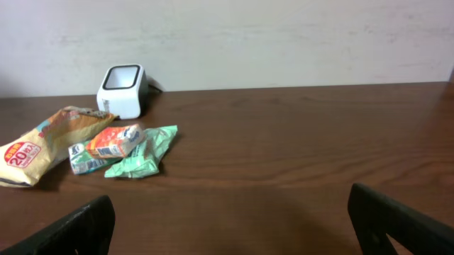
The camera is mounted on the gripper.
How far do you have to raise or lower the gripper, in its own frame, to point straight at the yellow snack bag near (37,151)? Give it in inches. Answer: 3.8 down
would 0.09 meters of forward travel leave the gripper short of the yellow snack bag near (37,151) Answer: yes
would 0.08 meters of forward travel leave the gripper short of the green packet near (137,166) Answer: yes
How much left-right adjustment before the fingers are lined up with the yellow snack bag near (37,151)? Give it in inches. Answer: 10.5 left
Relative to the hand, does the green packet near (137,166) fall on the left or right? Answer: left
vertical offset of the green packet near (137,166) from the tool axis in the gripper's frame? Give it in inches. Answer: 4.5 down
